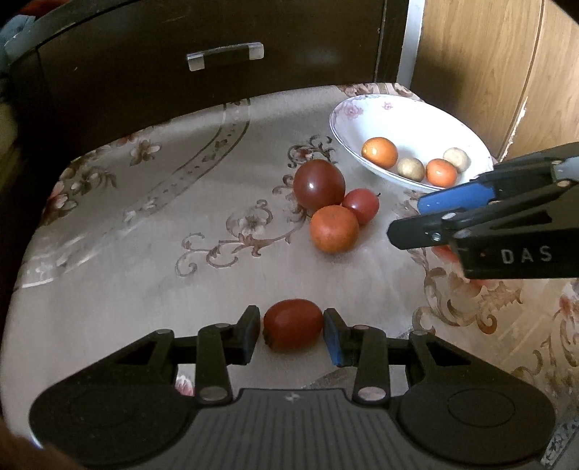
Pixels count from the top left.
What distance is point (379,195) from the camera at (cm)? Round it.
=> 22
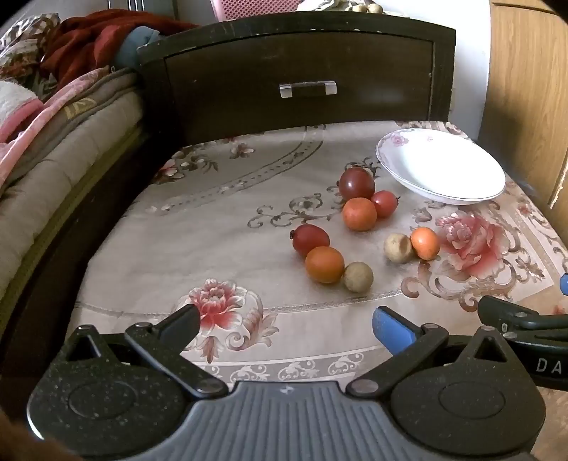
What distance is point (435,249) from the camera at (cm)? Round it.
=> 20
